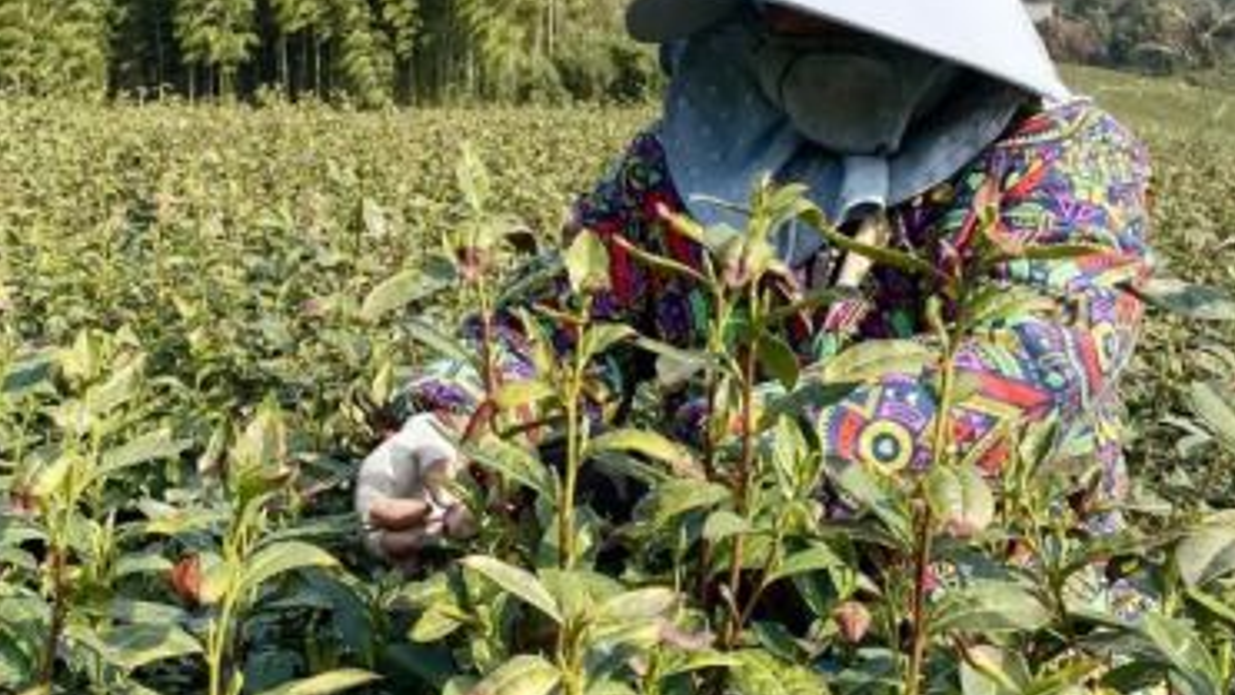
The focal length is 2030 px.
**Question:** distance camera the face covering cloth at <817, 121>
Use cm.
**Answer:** 170.8

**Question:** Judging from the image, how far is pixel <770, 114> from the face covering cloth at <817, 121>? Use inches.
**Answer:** 2.3

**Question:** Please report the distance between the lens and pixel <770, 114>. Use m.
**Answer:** 1.759

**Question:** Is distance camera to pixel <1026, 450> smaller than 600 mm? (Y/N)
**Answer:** N.

